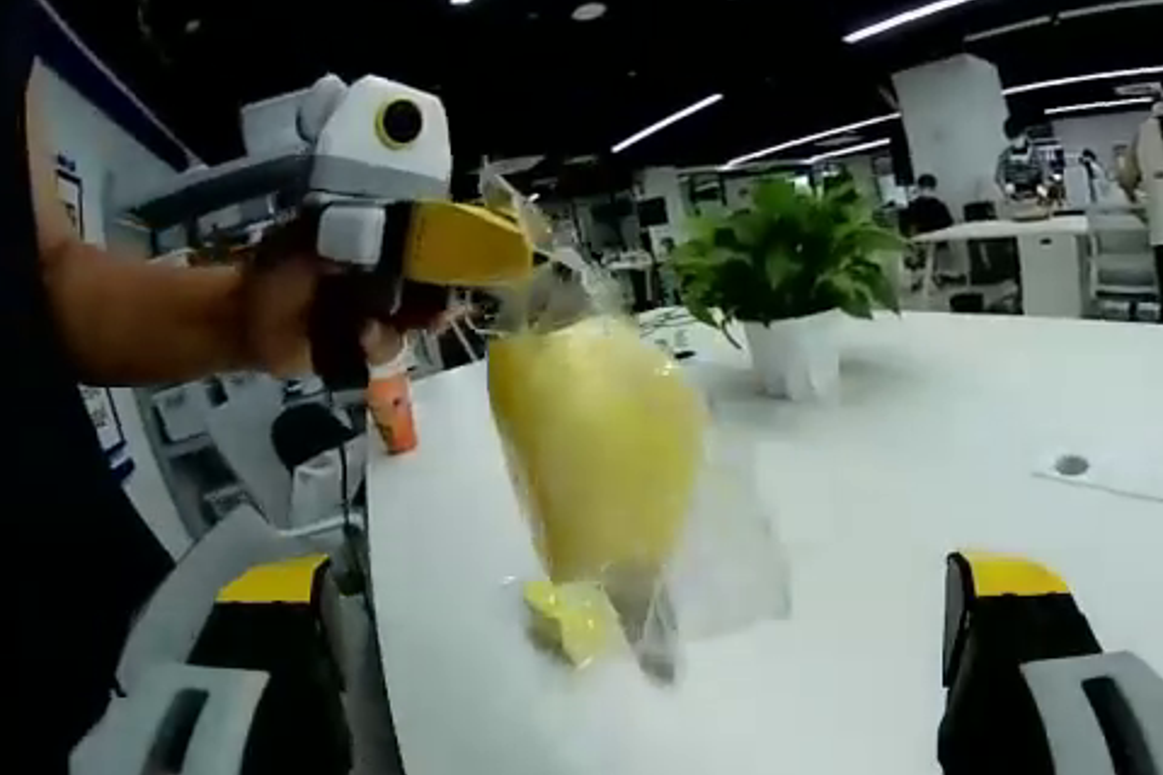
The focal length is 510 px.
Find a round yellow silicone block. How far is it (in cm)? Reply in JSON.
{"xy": [599, 415], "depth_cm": 11.8}
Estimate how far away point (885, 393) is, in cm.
68.2
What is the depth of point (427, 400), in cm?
126.4
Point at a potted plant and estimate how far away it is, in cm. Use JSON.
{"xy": [781, 265], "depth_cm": 66.3}
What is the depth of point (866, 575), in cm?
34.2
